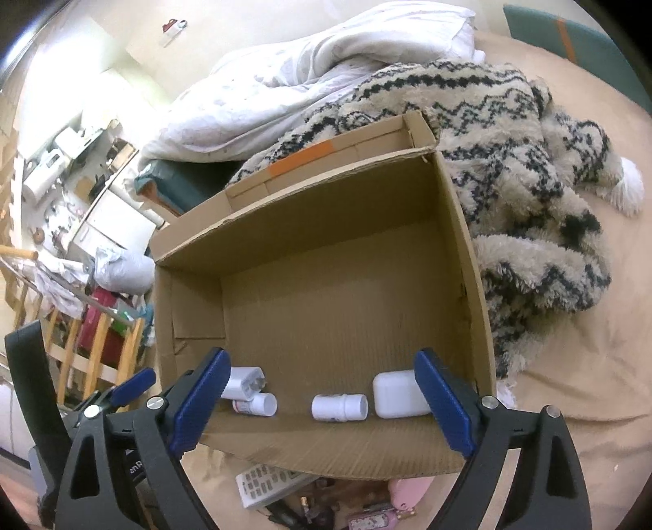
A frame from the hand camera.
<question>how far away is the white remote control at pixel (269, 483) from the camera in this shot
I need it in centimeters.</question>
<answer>18.8 centimeters</answer>
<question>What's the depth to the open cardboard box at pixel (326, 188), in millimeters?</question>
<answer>155 millimeters</answer>
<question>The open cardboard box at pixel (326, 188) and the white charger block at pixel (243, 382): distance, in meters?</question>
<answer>0.205 meters</answer>
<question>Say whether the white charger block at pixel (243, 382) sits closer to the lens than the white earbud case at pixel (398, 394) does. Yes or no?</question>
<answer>no</answer>
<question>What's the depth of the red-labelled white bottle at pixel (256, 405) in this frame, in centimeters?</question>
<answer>24.2 centimeters</answer>
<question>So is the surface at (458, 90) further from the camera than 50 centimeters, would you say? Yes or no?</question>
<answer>no</answer>
